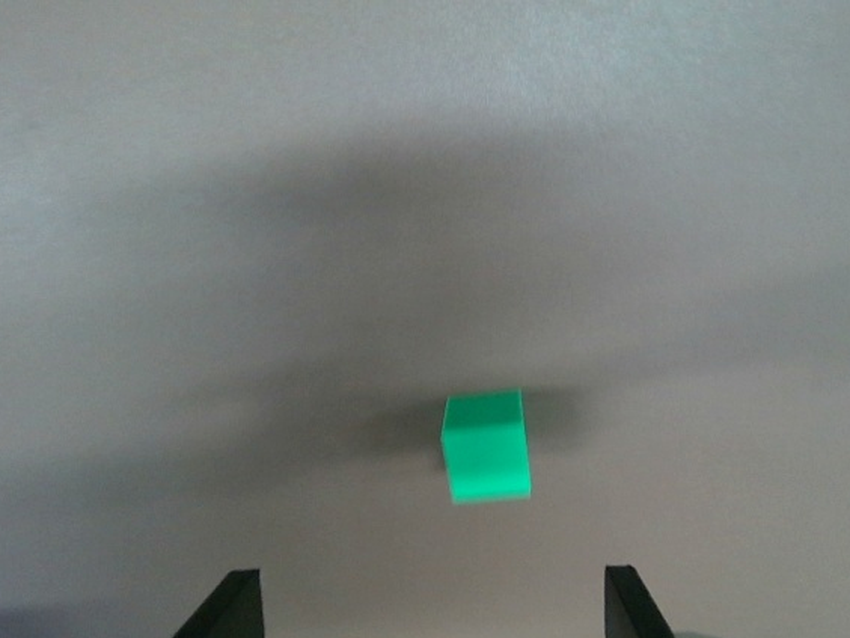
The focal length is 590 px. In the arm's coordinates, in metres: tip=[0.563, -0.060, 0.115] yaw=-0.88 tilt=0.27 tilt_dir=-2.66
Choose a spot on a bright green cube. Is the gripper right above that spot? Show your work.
Bright green cube: pixel (484, 426)
Where the gripper would land: (455, 434)
Gap right in the image ≈ 0.012 m
Gap up in the image ≈ 0.003 m
Image right, in the arm's axes = (cos(yaw), sin(yaw)) = (cos(-0.88), sin(-0.88)) = (0.637, -0.771)
Image up, in the arm's axes = (-sin(yaw), cos(yaw)) = (0.771, 0.637)
Move = gap right × image right + gap up × image up = 0.012 × (0.637, -0.771) + 0.003 × (0.771, 0.637) = (0.010, -0.007) m
Target = tip + move = (0.563, -0.060) + (0.010, -0.007) = (0.573, -0.067) m
Length of the move = √(0.010² + (-0.007)²) = 0.012 m
Lined up (within 0.02 m)? 0.012 < 0.02, so yes
